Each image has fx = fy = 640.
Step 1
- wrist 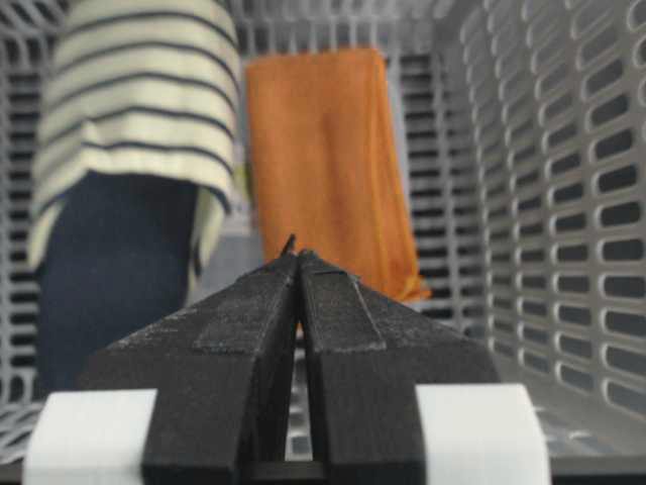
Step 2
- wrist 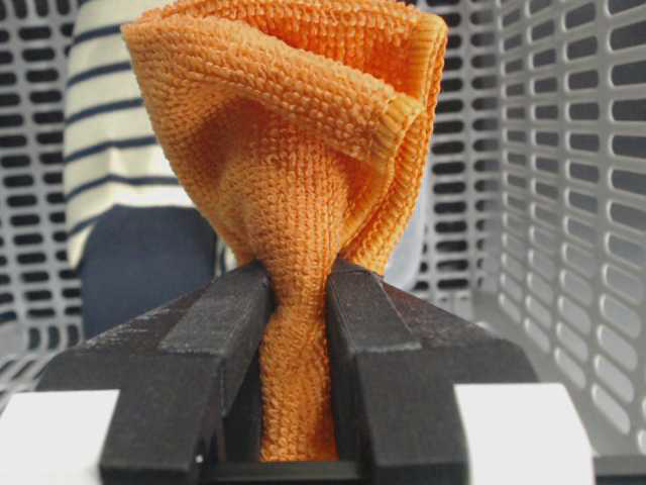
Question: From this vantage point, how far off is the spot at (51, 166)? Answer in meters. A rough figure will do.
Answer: 0.45

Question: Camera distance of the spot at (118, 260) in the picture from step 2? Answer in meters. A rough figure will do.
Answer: 0.36

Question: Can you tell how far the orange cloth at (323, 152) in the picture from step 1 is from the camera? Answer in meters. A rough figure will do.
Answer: 0.36

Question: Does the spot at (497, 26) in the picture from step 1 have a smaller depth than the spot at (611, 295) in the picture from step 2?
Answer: no

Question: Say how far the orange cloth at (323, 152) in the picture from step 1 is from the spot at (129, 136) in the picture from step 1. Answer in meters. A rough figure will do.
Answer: 0.10

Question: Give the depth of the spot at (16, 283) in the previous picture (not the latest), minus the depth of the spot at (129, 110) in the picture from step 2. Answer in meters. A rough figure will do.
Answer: 0.12

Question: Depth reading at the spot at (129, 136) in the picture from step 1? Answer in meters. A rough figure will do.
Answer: 0.32

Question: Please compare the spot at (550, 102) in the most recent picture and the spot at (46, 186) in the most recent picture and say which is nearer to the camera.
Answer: spot at (550, 102) in the most recent picture

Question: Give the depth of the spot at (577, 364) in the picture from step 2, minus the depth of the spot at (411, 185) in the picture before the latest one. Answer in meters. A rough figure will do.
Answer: -0.11

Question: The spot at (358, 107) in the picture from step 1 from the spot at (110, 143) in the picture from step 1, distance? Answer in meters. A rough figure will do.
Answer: 0.13

